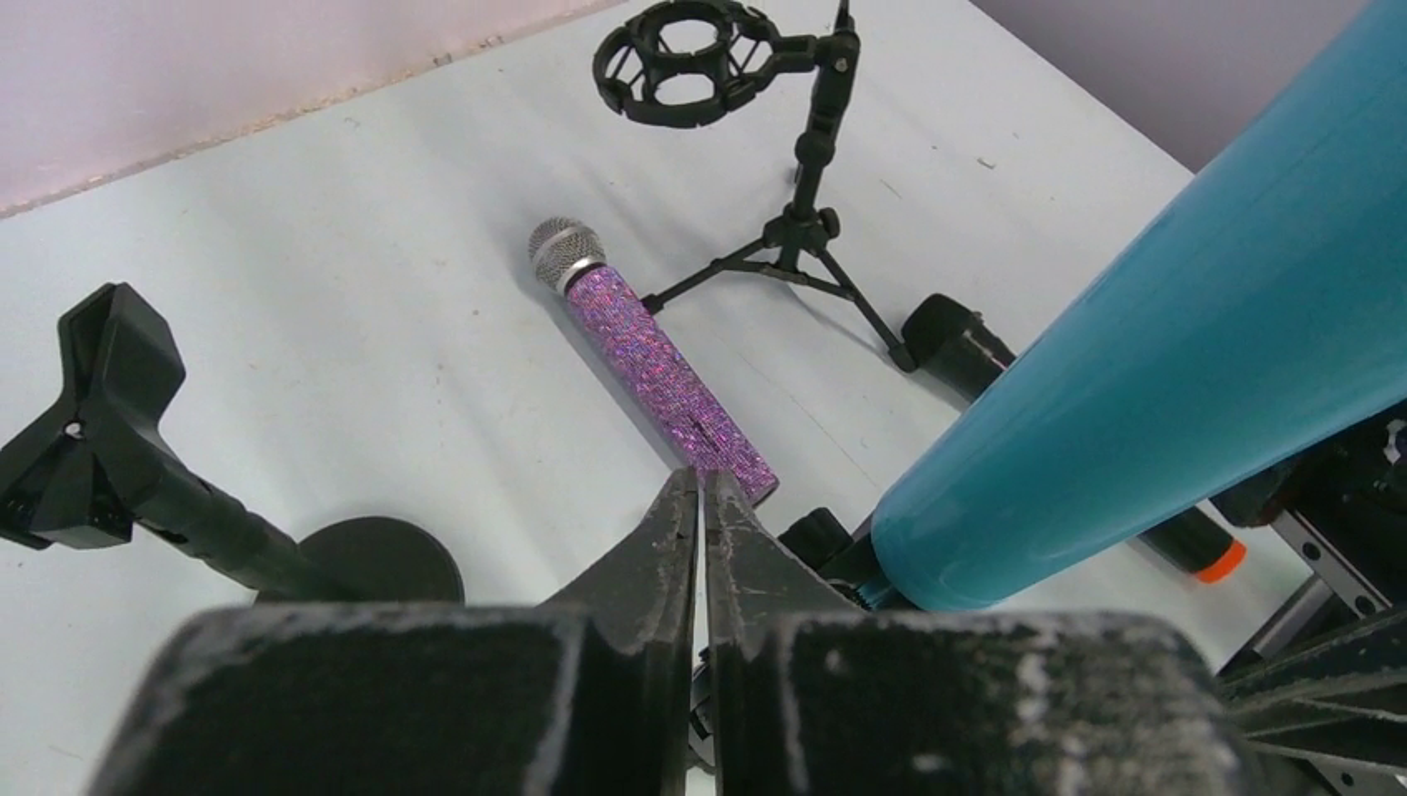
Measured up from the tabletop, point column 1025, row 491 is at 0.31 m.
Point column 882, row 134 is 0.00 m above the tabletop.
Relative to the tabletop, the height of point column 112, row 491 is 0.22 m.
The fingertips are 0.28 m off the tabletop.
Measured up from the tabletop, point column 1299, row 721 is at 0.23 m.
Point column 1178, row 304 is 0.35 m above the tabletop.
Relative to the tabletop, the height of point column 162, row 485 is 0.22 m.
